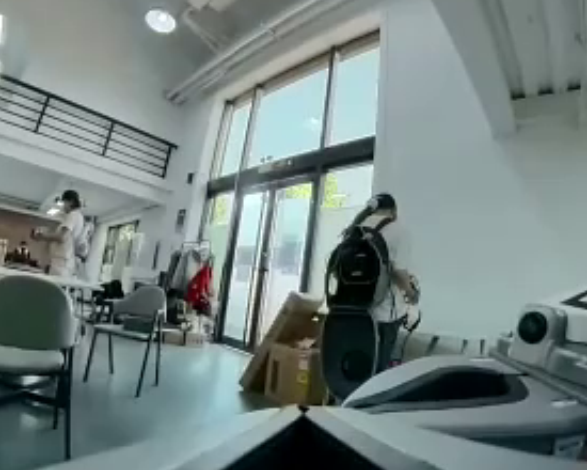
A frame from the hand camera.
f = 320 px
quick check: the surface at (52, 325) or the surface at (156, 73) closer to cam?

The surface at (52, 325).

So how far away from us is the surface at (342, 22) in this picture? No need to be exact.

4.0 meters.

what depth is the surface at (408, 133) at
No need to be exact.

3.0 meters.

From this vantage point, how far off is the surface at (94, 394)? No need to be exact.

1.9 meters.

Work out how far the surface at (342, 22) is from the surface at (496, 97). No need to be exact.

2.9 meters.

